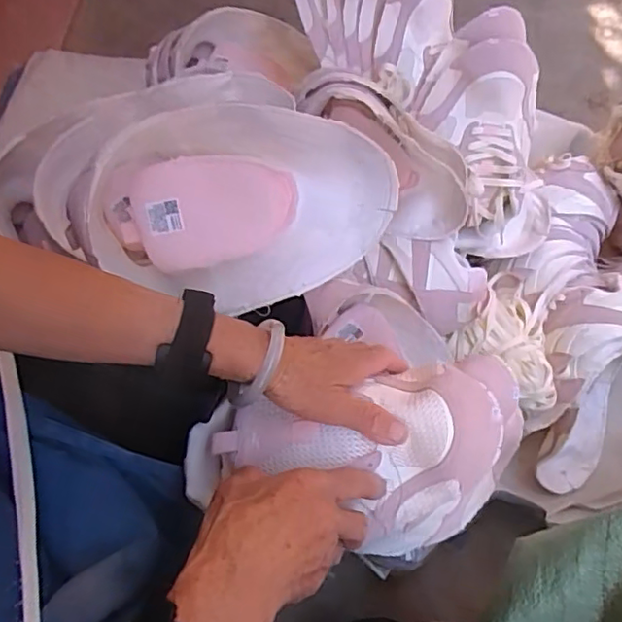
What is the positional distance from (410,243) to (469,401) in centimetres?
29.3

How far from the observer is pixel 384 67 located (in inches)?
26.74

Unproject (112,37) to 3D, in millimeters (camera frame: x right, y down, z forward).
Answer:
(-464, -639, 1389)

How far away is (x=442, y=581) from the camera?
0.72 meters

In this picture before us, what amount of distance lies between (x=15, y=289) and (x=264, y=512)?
19.6 cm

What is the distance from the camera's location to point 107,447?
0.45 metres

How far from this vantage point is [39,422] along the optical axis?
443mm

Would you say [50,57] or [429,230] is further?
[50,57]

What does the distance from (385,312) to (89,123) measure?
339mm

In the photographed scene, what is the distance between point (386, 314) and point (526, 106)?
29.3cm

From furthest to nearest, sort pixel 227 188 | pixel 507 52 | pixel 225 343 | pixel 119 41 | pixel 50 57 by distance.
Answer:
pixel 119 41 → pixel 50 57 → pixel 507 52 → pixel 227 188 → pixel 225 343

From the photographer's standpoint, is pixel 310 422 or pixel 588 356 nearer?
pixel 310 422

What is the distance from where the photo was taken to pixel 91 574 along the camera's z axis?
0.37 metres

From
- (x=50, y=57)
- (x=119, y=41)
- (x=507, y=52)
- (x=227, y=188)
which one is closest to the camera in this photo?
(x=227, y=188)

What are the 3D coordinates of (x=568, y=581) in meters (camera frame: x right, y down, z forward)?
(0.189, 0.199, 0.437)

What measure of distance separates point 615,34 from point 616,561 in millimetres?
1141

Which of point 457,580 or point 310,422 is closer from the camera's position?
point 310,422

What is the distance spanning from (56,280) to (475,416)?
0.29 metres

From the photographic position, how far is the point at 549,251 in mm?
781

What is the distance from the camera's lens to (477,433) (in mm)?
420

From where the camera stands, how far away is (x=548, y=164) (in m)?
0.85

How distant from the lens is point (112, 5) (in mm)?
1430

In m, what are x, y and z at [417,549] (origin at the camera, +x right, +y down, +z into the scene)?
(0.090, 0.202, 0.505)
